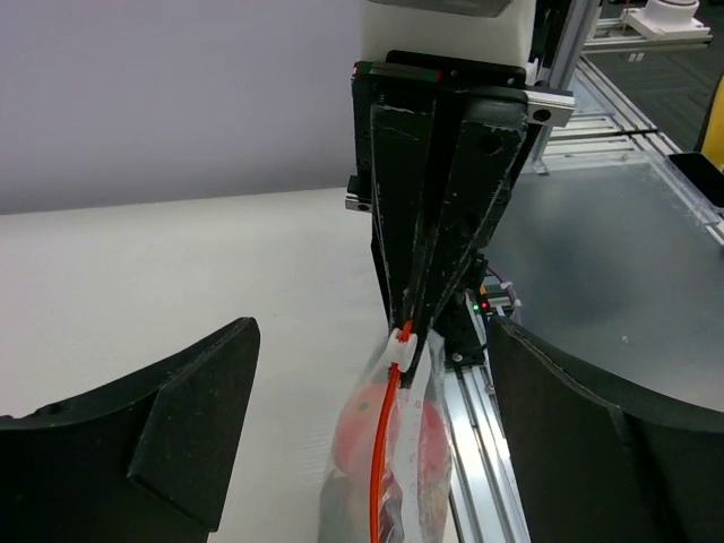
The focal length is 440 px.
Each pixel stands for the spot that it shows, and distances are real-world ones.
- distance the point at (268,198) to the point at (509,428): 66.1 cm
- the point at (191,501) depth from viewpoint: 9.8 cm
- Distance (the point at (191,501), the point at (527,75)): 16.6 cm
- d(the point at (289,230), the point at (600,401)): 63.3 cm
